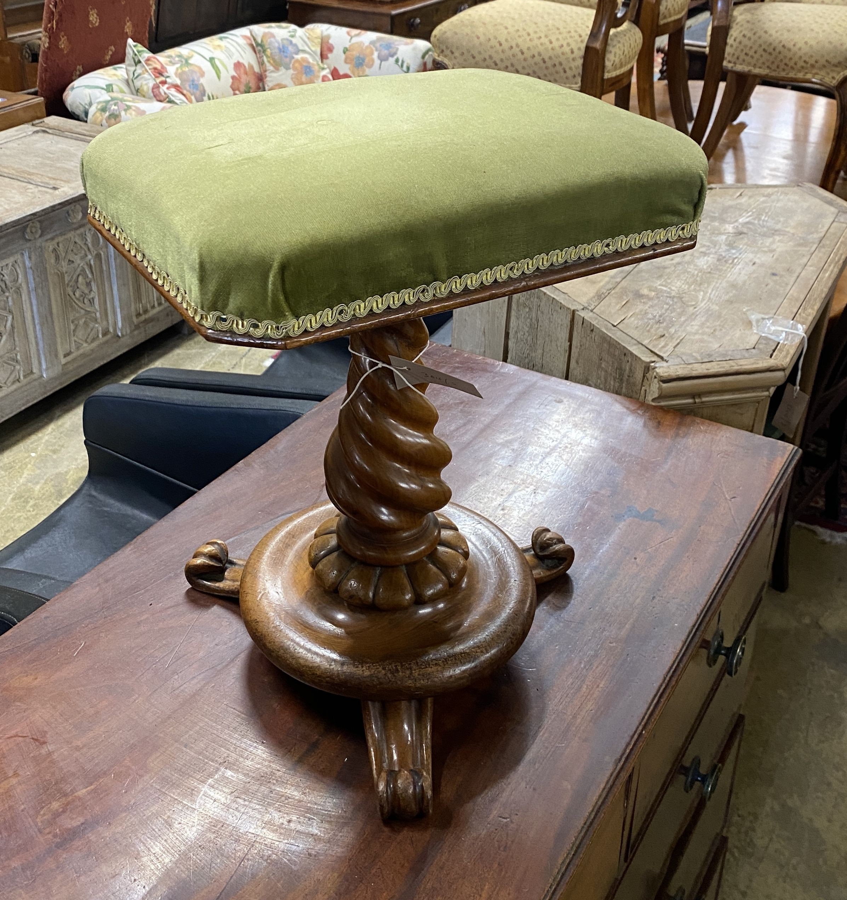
depth of the green velvet upholstered seat @ 383,195	83.5 centimeters.
distance from the gold braid trim @ 390,297 to the green velvet upholstered seat @ 383,195	5.8 centimeters.
spatial distance the string on tag @ 381,366 to the spot at pixel 207,676	26.7 centimeters.
camera range to the paper price tag @ 427,376	95.1 centimeters.
3D dist the spot at pixel 382,176 to the paper price tag @ 427,376	15.4 centimeters.
the gold braid trim distance from viewpoint	84.7 centimeters.
camera depth of the string on tag @ 381,366	95.1 centimeters.
closer one (the spot at pixel 486,583, the spot at pixel 382,176)	The spot at pixel 382,176.
